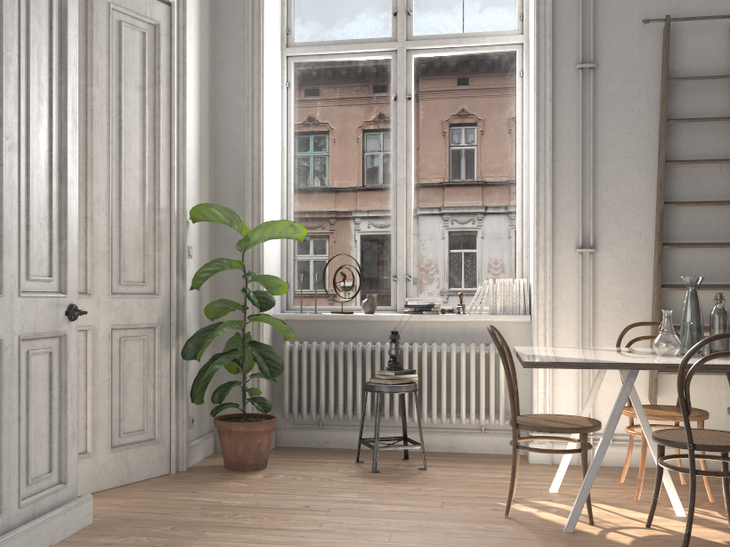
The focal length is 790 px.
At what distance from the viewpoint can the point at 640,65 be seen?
503cm

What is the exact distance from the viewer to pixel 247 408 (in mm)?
5297

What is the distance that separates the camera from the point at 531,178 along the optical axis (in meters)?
5.39

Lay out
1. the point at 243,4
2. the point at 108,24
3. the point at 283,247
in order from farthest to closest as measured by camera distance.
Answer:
1. the point at 283,247
2. the point at 243,4
3. the point at 108,24

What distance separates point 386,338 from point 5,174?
9.82 ft

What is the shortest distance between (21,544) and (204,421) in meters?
2.18

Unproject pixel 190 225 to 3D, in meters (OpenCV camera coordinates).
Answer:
(-1.11, -0.31, 5.00)

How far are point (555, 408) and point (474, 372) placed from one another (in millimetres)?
556

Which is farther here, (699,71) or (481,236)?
(481,236)

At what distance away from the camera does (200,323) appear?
16.9 ft

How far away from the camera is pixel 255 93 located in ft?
17.7

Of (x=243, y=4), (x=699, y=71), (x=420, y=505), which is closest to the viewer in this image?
(x=420, y=505)

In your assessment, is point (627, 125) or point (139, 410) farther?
point (627, 125)

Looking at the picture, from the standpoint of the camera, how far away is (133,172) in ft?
14.7

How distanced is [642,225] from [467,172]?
1.28 meters

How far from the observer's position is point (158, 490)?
4246 mm

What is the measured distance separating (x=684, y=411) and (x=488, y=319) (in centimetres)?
212

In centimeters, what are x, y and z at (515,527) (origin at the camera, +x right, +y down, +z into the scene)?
(69, 117, 360)

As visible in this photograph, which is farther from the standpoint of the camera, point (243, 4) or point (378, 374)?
point (243, 4)

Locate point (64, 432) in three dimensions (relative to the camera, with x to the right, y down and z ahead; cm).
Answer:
(-135, 72, 349)

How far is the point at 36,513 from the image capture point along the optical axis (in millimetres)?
3248

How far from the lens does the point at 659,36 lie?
503 centimetres

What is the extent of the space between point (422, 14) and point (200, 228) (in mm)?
2237
